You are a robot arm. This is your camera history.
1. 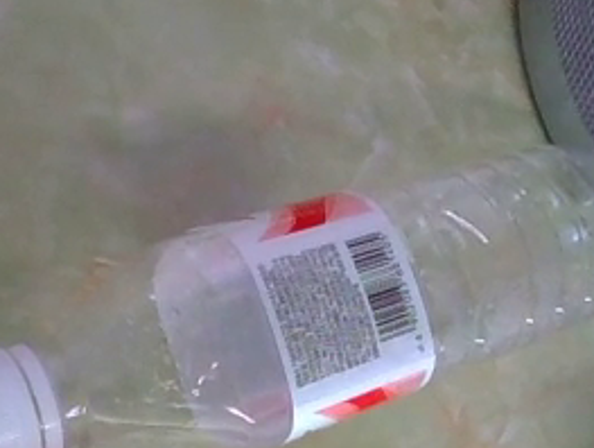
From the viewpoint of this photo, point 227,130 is 302 millimeters away.
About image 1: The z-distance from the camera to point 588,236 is 290 millimeters.
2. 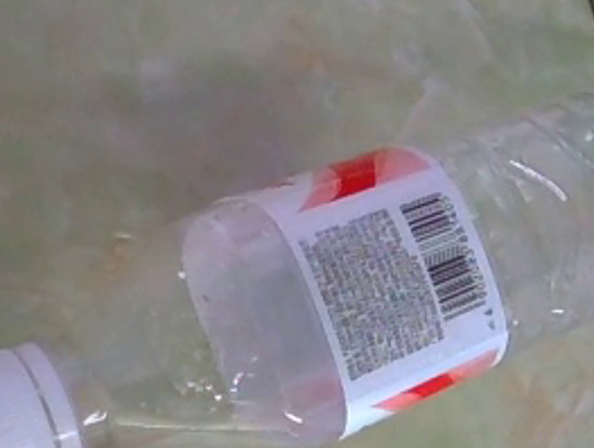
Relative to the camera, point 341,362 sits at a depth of 191 millimeters.
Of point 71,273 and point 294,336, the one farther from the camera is point 71,273.
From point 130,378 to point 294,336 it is 36 millimeters.
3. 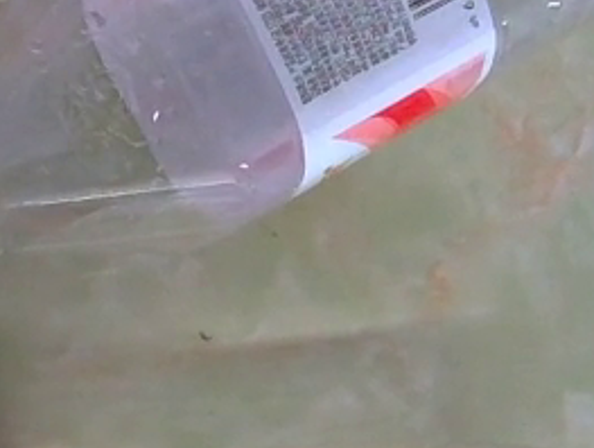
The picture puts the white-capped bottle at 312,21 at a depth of 152 millimeters.
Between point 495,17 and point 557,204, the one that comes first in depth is point 495,17.
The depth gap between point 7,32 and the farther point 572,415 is 71 millimeters.
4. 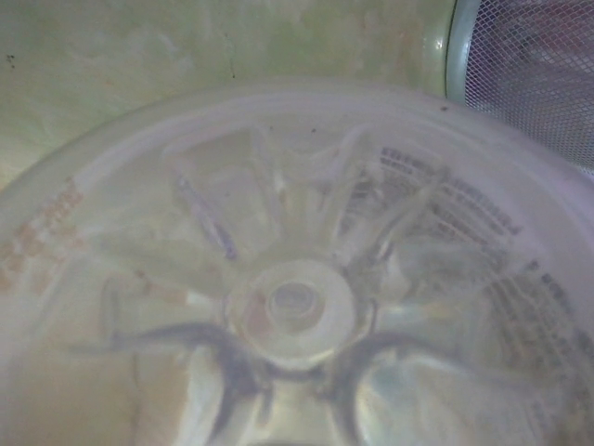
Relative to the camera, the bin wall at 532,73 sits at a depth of 241 millimeters.
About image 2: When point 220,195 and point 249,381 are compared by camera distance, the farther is point 220,195.
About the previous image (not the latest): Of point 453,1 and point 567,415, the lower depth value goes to point 453,1.
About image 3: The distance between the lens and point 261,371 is 203 millimeters.
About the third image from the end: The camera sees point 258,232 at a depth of 194 millimeters.
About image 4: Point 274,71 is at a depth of 175 millimeters.
